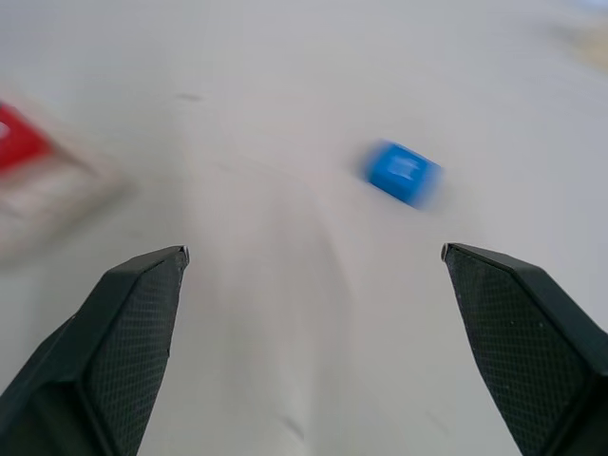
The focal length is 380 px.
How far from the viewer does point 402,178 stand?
187mm

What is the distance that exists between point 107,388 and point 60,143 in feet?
0.52

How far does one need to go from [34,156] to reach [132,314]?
149 mm

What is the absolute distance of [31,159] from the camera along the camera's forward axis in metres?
0.17

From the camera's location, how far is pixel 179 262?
10.0 centimetres

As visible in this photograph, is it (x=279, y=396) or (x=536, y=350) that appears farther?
(x=279, y=396)

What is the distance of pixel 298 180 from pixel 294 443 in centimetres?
11.7

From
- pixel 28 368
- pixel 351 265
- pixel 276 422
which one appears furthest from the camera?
pixel 351 265

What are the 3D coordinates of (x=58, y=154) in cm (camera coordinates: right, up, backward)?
(-11.4, 3.5, -17.6)

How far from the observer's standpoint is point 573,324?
0.06 m

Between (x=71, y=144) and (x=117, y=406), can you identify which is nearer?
(x=117, y=406)

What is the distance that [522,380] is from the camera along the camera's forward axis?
0.07 meters

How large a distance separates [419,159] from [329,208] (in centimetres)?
5.7

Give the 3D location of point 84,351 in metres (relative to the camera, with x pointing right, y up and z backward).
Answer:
(-0.034, -0.019, -0.058)

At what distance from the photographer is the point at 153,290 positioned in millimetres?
79

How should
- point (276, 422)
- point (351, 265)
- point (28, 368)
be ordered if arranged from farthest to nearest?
point (351, 265), point (276, 422), point (28, 368)

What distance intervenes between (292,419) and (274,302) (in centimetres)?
4.3

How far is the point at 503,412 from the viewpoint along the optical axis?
0.07 m

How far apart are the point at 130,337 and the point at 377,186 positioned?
0.490 ft

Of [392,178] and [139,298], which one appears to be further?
[392,178]

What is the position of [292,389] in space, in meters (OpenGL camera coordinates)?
(-0.002, -0.056, -0.129)

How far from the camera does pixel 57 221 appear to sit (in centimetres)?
15.6

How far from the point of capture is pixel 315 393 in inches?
5.07
